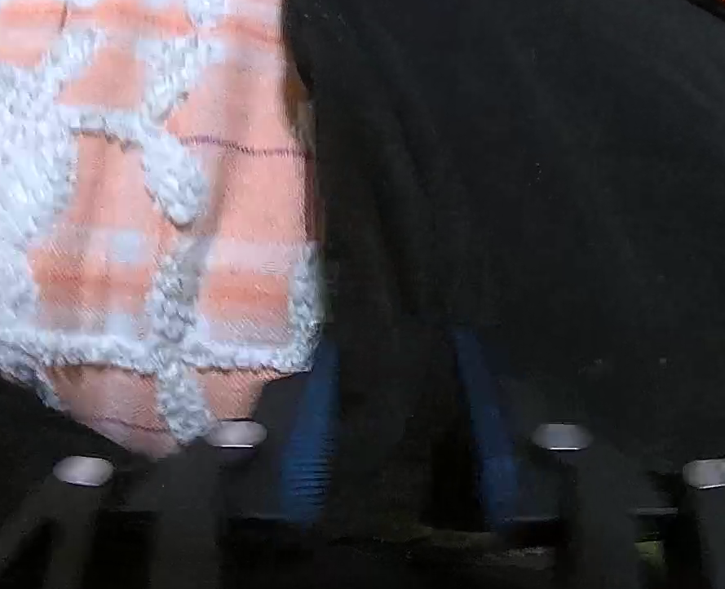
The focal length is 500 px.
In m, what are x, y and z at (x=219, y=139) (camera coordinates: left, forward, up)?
(0.038, 0.123, 0.040)

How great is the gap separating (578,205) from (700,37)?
6.96 inches

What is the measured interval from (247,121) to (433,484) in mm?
103

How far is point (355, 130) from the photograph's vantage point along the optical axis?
4.83 inches

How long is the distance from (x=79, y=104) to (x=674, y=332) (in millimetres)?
186

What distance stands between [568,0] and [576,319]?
0.449 ft

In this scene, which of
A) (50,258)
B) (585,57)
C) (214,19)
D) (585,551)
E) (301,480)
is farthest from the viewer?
(585,57)

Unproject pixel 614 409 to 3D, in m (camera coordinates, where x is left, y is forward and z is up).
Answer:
(-0.071, 0.128, -0.035)

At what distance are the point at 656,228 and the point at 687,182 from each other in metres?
0.031

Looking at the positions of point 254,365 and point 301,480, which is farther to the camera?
point 254,365

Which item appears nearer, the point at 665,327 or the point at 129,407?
the point at 129,407

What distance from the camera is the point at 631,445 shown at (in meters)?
0.128

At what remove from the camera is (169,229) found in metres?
0.116

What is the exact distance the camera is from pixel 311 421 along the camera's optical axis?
0.296 feet

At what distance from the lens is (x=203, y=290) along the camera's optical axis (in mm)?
119

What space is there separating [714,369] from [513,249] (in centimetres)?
8.7

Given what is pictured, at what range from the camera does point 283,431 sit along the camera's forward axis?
0.286 ft

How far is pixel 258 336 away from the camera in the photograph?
0.401 ft

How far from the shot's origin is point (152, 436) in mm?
117

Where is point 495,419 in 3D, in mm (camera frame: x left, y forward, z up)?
(-24, 88, -23)

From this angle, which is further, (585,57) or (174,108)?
(585,57)

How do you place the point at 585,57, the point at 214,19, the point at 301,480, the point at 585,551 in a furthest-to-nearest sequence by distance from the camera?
the point at 585,57, the point at 214,19, the point at 301,480, the point at 585,551

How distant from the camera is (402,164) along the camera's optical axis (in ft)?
0.405
